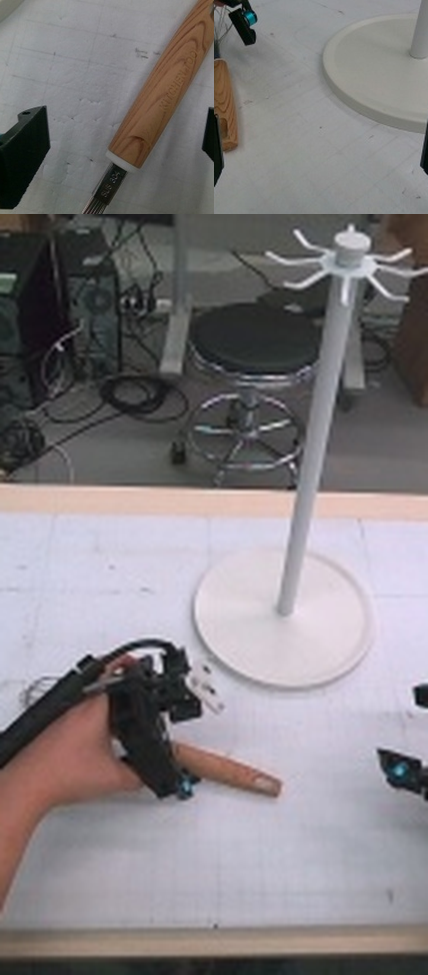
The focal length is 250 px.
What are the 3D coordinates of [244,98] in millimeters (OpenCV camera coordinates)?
(-81, -9, 253)

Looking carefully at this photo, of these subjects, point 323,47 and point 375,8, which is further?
point 375,8

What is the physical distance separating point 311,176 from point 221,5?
0.200m

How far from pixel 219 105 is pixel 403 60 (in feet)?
0.644

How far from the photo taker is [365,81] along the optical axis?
0.819 feet

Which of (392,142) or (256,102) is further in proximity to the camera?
(256,102)

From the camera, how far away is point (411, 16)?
34.9cm

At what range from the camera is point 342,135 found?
0.701ft

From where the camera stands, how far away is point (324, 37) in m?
0.339

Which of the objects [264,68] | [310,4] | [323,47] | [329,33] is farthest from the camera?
[310,4]

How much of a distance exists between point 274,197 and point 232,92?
0.391 feet

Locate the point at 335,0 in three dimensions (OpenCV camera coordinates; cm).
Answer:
(2.3, -18.3, 43.2)

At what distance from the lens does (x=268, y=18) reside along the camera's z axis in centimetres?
39.2

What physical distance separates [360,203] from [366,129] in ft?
0.223

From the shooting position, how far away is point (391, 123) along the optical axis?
0.219m

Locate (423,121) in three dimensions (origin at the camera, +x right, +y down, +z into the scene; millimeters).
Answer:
(84, 12, 210)

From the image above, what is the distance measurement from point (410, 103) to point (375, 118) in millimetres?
33

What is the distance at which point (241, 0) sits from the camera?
256 mm

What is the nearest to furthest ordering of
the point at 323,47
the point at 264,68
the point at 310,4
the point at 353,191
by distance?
the point at 353,191, the point at 264,68, the point at 323,47, the point at 310,4

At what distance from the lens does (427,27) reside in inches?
9.95

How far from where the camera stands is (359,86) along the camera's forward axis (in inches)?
9.62

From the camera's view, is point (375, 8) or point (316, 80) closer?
point (316, 80)

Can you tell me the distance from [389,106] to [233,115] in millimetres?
139
